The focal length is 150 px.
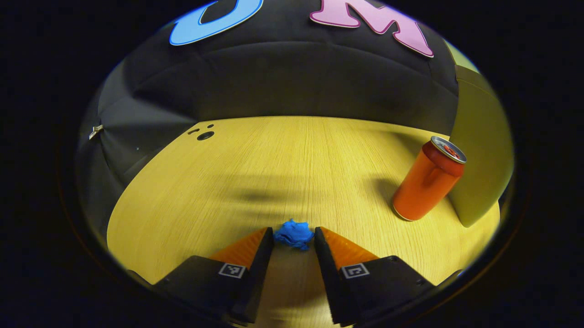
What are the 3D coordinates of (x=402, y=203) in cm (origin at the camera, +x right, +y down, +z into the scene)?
(14.3, 5.2, 14.7)

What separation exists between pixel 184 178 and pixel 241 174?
120 millimetres

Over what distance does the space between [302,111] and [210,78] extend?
0.295 m

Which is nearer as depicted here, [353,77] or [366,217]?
[366,217]

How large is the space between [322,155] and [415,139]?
0.342 metres

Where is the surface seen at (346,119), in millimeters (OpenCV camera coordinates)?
(164, -173, 403)

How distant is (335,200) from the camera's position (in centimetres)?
18.4

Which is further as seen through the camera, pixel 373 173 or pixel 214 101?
pixel 214 101

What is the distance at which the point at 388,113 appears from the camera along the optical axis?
0.341 metres

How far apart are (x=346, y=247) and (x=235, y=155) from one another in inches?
10.09

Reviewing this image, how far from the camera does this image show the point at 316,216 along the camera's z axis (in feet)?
0.546

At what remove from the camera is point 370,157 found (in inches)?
10.09

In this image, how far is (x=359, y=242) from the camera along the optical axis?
0.438 feet

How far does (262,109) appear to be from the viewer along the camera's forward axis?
38.6 centimetres

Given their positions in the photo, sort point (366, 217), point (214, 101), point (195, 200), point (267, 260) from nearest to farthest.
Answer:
point (267, 260) → point (366, 217) → point (195, 200) → point (214, 101)

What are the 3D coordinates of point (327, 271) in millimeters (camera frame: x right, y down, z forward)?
(23, 77, 72)

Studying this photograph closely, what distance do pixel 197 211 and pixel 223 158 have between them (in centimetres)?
13.3

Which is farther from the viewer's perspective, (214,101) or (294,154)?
(214,101)

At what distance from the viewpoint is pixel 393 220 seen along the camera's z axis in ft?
0.487

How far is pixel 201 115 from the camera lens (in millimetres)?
400

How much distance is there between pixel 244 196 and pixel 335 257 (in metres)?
0.151

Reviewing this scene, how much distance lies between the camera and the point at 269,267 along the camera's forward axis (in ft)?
0.374

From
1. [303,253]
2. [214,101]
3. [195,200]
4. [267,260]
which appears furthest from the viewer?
[214,101]
